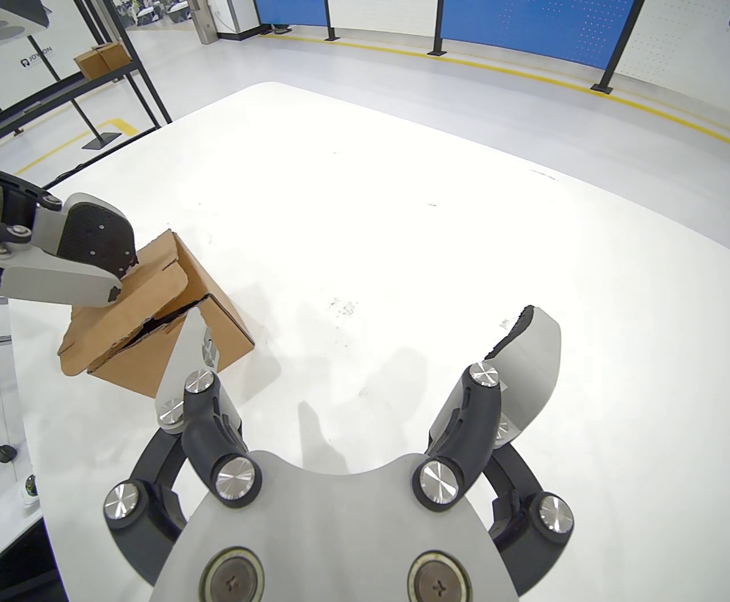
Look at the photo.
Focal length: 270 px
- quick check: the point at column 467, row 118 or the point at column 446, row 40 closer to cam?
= point at column 467, row 118
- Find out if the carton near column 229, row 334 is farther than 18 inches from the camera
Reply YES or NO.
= NO
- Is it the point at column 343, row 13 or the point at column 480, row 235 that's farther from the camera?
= point at column 343, row 13
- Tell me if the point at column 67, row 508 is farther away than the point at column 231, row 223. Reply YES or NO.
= NO
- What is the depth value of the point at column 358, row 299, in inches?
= 10.0
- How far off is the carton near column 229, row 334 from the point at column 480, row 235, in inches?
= 9.9
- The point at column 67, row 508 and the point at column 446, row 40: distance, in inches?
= 131.7
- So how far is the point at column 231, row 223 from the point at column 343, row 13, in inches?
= 143.6
